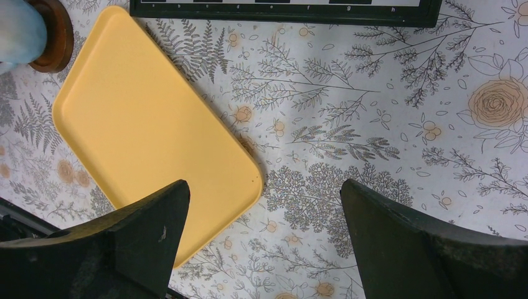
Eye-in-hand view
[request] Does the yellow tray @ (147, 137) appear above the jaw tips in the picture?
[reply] yes
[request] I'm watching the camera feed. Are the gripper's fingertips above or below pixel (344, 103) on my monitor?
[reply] below
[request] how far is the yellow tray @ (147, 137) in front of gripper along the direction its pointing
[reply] around 0.164 m
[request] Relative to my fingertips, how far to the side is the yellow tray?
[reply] left: 0.158 m
